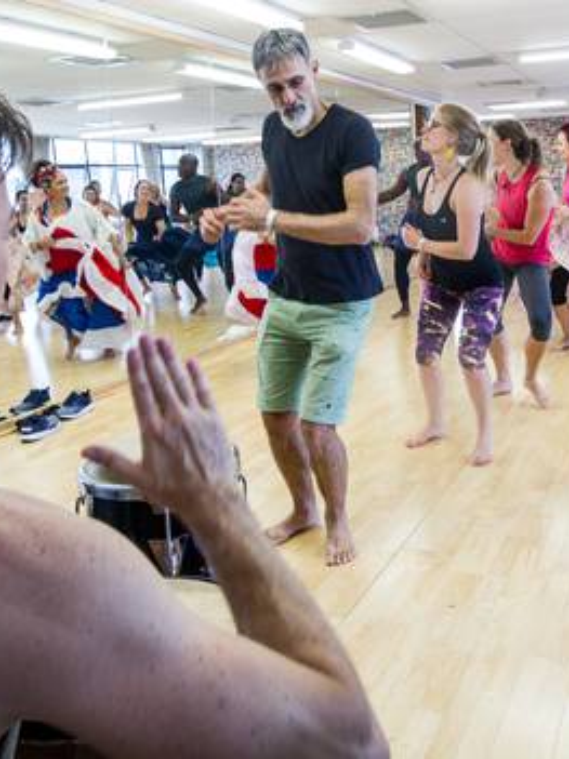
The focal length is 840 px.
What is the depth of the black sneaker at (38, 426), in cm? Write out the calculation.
Edges: (17, 434), (59, 416)
Real size across the line of sight ~ 23.9 cm
Size in the image = sqrt((59 - 17)**2 + (434 - 416)**2) = 46 px
Depth = focal length * real size / size in the image = 840 * 23.9 / 46 = 436.4 cm
